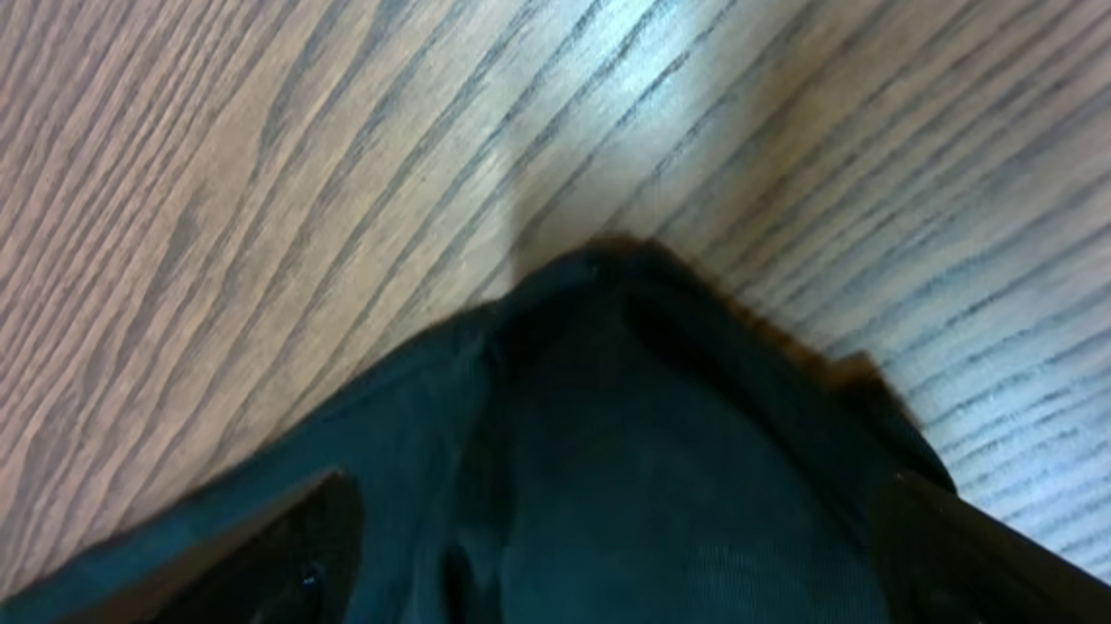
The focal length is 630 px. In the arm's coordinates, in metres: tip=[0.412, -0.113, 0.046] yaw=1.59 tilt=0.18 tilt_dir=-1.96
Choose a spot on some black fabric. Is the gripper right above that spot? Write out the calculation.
Black fabric: at (613, 471)
Spot straight below the gripper: (650, 363)
Offset right in the picture ~ -0.009 m
Offset up in the picture ~ -0.030 m
Picture right, in the arm's axes = (cos(yaw), sin(yaw)) = (cos(1.59), sin(1.59)) = (-0.019, 1.000)
Picture up, in the arm's axes = (-sin(yaw), cos(yaw)) = (-1.000, -0.019)
Move = offset right * picture right + offset up * picture up = -0.009 * (-0.019, 1.000) + (-0.030) * (-1.000, -0.019) = (0.030, -0.008) m
Goal = tip + move = (0.412, -0.113) + (0.030, -0.008) = (0.442, -0.121) m
Length of the move = sqrt(0.030**2 + (-0.008)**2) = 0.031 m
Lined up (within 0.02 m)? 0.031 >= 0.02, so no
